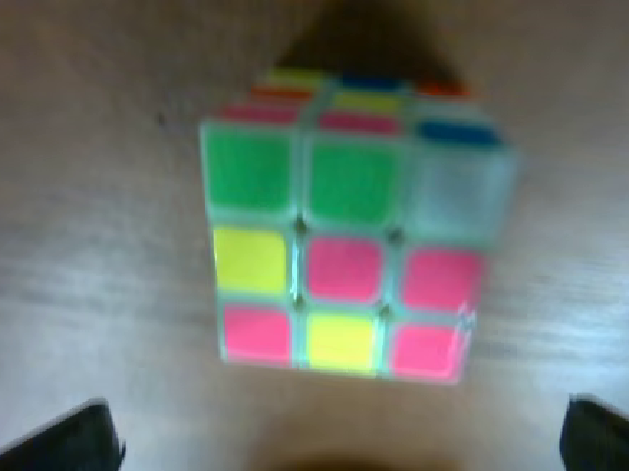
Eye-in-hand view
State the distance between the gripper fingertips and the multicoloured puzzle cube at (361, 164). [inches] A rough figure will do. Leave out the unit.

2

